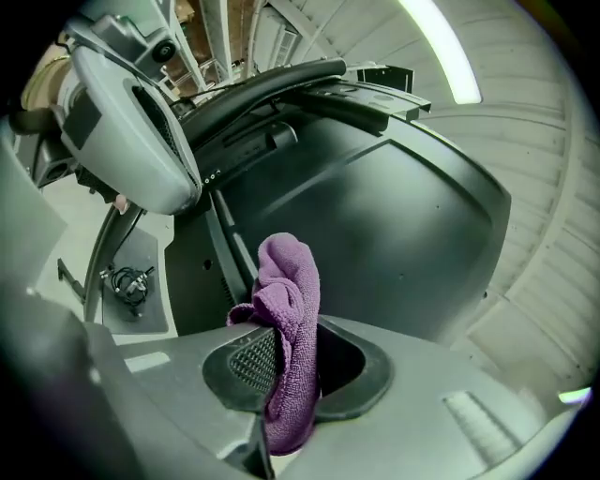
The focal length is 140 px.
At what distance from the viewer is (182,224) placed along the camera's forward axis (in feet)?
0.606

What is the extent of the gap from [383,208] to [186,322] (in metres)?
0.265

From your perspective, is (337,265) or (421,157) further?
(421,157)

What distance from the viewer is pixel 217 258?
14.3cm

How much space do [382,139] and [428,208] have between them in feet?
0.550

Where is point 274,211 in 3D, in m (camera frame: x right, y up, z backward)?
(-0.036, 0.040, -0.184)

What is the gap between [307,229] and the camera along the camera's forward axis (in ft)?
0.533

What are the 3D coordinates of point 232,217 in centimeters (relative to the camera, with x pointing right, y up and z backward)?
(-10.2, 3.7, -19.6)

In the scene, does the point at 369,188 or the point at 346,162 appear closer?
the point at 369,188

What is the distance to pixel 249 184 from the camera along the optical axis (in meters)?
0.221

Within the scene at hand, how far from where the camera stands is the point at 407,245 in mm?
132

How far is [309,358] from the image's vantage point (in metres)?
0.075

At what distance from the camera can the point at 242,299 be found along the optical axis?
0.127 metres

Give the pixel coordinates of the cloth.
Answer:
(289, 308)

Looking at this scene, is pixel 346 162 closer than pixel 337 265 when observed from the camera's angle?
No

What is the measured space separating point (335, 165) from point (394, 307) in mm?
205

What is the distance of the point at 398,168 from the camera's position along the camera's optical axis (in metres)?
0.178

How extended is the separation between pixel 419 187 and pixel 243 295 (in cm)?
26.2
